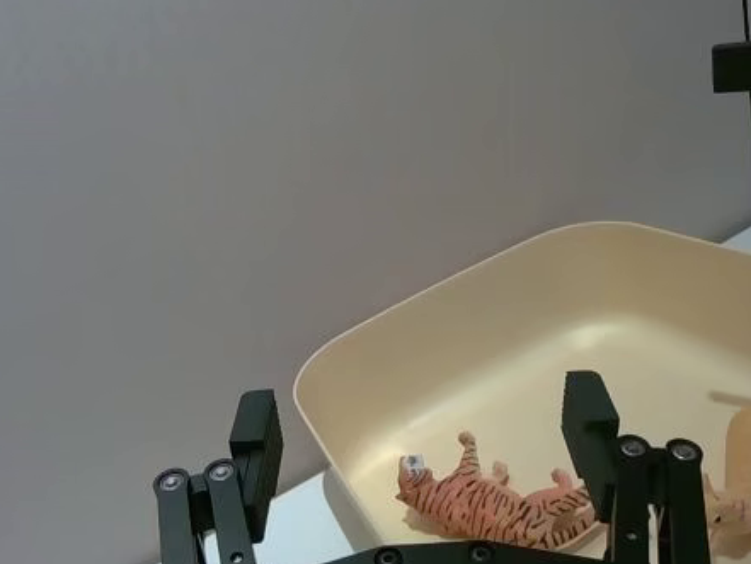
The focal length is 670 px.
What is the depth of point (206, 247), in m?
0.362
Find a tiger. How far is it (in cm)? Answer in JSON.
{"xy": [475, 506], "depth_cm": 32.6}
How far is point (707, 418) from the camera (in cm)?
37.4
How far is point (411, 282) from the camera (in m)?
0.428
